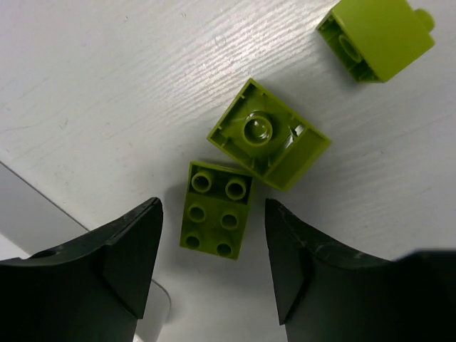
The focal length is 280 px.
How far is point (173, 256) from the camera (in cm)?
17.1
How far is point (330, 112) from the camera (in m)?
0.131
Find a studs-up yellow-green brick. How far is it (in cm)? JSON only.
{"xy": [216, 208], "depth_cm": 13.5}
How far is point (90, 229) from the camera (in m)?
0.175
